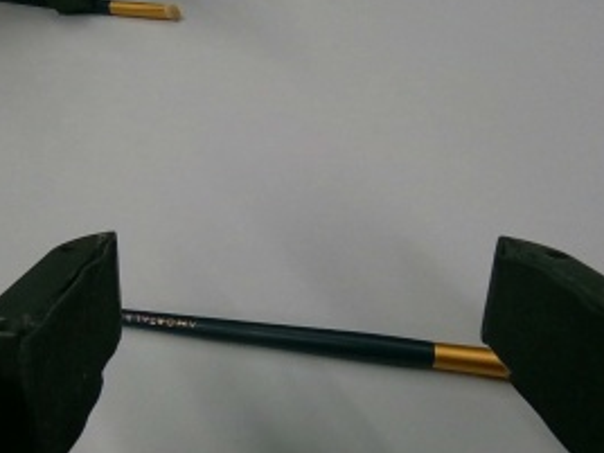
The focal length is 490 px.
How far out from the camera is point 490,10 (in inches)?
11.05

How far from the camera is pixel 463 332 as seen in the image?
159 mm

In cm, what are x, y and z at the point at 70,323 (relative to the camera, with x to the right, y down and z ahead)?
(-3.5, 1.5, 7.2)

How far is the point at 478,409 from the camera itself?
144mm

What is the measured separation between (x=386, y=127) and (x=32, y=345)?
0.604ft

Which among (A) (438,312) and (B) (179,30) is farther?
(B) (179,30)

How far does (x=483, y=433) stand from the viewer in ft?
0.460

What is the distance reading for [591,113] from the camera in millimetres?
225

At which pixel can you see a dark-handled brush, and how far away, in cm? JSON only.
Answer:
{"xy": [285, 336], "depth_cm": 15.4}

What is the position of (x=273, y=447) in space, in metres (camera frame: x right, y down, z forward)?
(-0.008, 0.062, 0.137)

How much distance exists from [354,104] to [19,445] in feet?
0.652

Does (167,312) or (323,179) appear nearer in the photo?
(167,312)

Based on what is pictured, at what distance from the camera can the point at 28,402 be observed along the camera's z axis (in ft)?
0.201

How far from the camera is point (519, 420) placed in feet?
0.469

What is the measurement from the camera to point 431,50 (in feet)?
0.840

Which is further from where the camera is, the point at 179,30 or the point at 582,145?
the point at 179,30

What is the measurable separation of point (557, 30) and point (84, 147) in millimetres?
246

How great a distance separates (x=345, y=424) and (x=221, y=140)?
0.425 ft
